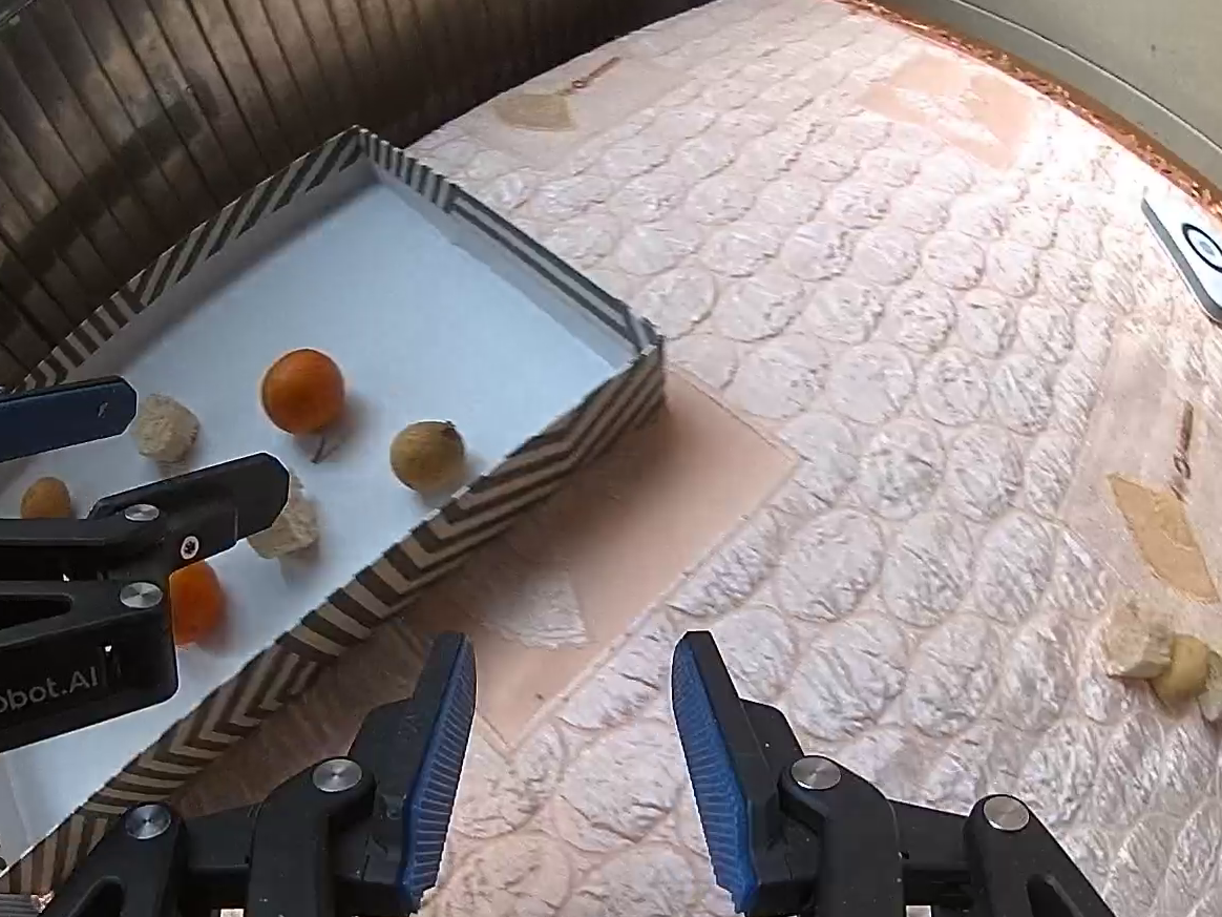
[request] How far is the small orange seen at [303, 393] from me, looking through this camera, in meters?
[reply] 0.219 m
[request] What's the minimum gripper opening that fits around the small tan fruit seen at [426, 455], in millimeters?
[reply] 25 mm
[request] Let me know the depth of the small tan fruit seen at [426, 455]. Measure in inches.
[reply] 8.1 in
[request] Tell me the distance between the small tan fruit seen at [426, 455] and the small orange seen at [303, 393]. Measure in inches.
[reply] 2.2 in
